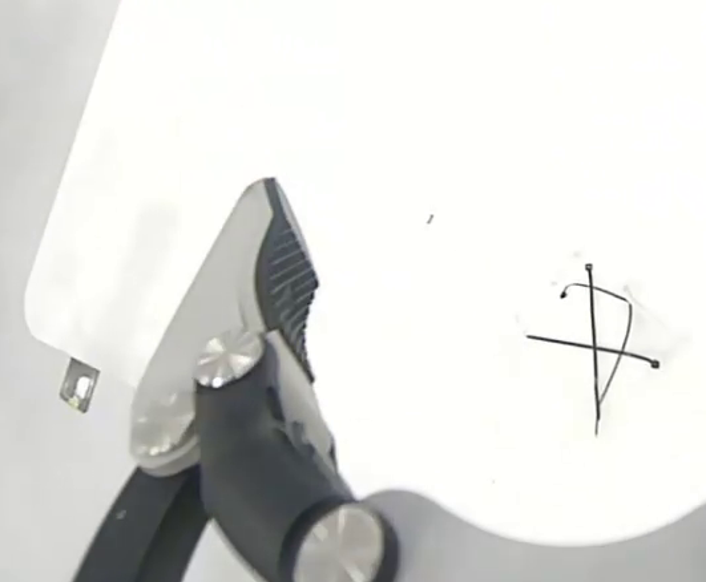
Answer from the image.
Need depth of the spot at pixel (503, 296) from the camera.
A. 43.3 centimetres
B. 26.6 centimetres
A
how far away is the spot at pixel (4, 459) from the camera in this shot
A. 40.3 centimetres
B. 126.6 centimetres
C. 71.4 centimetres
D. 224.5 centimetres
D
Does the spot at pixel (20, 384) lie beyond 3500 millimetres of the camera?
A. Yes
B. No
B
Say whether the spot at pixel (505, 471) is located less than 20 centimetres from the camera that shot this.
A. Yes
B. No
B
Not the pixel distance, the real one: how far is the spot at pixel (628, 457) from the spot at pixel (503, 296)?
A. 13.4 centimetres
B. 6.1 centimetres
A
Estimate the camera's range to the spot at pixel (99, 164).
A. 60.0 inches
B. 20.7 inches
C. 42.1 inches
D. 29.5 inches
D
